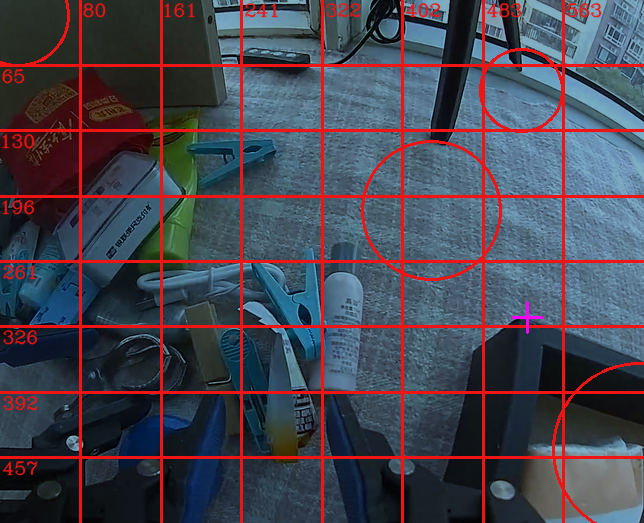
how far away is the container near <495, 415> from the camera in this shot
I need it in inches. 4.3
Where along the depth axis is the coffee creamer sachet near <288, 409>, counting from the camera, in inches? 4.3
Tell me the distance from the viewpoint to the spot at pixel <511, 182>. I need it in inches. 8.3
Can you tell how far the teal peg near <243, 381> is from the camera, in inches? 5.2
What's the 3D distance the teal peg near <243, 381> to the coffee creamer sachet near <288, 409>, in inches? 1.2
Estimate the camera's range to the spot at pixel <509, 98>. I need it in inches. 10.4
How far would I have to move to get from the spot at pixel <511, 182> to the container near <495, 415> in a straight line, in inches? 6.5
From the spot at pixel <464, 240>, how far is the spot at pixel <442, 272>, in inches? 1.0
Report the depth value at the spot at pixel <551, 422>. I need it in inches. 5.4
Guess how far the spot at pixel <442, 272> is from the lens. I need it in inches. 7.0
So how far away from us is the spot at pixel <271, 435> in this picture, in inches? 4.1
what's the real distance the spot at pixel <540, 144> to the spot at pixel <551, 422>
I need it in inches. 8.2
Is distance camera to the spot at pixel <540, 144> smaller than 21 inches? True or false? True.
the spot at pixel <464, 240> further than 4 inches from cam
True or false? True.
